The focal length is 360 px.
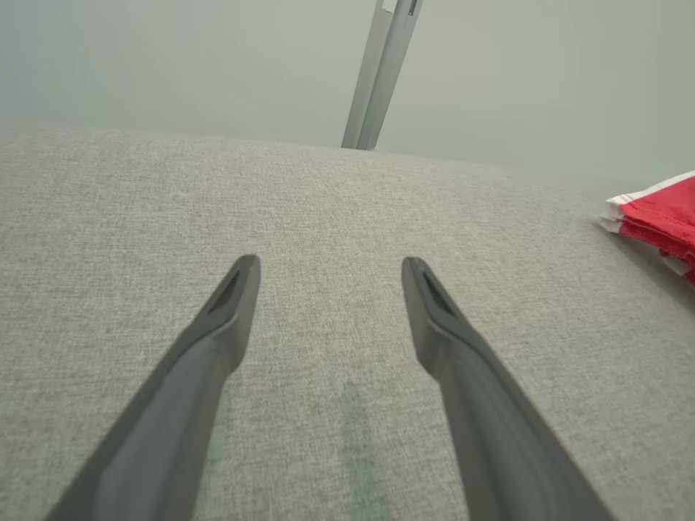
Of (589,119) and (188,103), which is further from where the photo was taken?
(589,119)

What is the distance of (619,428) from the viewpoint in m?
0.159

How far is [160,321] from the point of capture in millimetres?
137

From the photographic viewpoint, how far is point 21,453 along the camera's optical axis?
93mm

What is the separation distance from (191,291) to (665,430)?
22.2 centimetres

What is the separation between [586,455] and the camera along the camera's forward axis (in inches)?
5.72

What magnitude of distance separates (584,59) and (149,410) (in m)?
0.878

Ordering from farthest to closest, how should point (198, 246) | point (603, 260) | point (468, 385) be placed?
point (603, 260)
point (198, 246)
point (468, 385)

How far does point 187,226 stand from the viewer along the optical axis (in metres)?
0.183

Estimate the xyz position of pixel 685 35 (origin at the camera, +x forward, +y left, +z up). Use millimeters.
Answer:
(685, -666, 442)

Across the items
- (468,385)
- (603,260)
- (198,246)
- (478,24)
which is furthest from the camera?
(478,24)

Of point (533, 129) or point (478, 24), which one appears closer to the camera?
point (478, 24)

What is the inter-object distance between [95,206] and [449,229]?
0.218 meters

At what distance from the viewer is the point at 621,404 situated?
0.554 ft

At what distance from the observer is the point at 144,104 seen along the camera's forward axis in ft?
1.659

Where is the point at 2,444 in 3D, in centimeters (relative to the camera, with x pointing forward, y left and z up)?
(9.3, 10.2, -5.6)

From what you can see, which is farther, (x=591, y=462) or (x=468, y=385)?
(x=591, y=462)

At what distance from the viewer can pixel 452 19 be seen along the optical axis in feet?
1.846

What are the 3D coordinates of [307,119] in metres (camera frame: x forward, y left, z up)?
(0.598, 0.068, 0.248)

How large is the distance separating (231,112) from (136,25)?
17.1 cm

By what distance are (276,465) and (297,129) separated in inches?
22.84

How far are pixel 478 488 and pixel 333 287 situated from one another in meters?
0.119

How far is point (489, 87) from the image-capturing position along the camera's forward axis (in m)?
0.659
